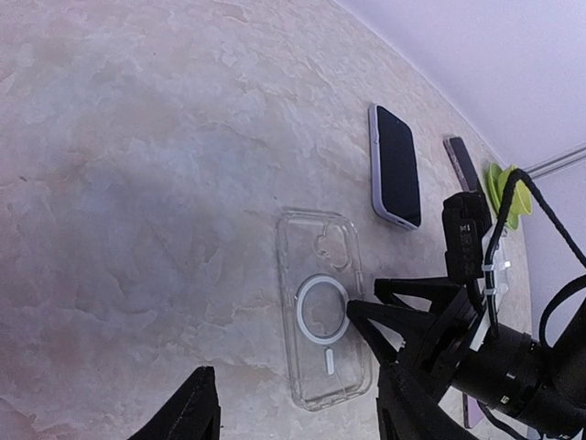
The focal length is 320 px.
### Measure how far the purple phone is from the gripper's fingertips. Use centimetres. Tell me briefly.
About 39.2 centimeters.

